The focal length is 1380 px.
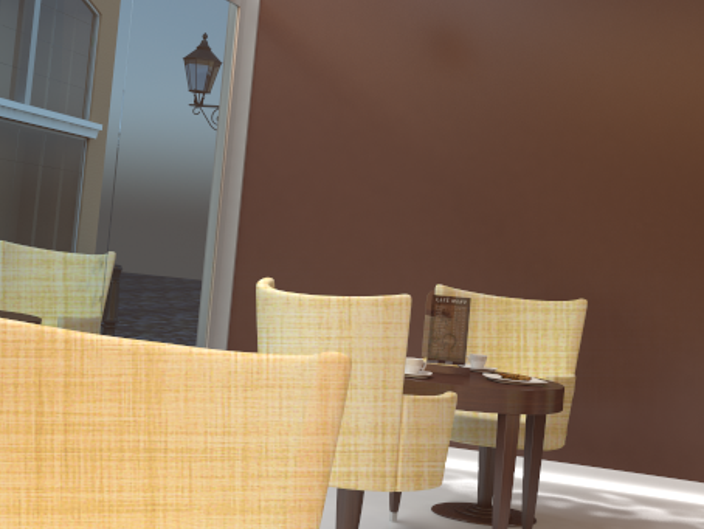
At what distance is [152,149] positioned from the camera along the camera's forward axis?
691 cm

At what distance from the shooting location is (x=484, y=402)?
526 cm

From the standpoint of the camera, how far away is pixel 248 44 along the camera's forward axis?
8060 millimetres

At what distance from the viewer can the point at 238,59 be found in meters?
8.02

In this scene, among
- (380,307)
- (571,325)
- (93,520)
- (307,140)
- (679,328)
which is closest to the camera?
(93,520)

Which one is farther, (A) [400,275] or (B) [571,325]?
(A) [400,275]

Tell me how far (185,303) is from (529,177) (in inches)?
80.0

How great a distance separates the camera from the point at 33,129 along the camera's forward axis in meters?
5.62

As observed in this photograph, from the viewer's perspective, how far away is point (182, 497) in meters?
2.08

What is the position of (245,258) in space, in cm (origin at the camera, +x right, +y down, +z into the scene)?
(-63, -4, 808)

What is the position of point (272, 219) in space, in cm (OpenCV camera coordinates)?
(-47, -27, 804)

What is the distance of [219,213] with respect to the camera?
26.2 ft

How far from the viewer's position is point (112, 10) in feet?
20.5

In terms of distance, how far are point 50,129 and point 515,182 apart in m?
2.92

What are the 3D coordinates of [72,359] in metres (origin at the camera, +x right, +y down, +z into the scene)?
(-0.44, 0.15, 2.15)

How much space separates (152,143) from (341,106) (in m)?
1.45

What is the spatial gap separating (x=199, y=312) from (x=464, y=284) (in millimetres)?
1507

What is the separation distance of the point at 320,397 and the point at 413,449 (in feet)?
9.65

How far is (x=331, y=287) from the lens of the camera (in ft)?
26.1

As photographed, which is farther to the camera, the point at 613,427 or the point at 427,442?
the point at 613,427

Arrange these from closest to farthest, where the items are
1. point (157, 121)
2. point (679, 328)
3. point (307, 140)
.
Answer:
point (157, 121) → point (679, 328) → point (307, 140)

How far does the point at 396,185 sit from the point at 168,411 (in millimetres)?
5823
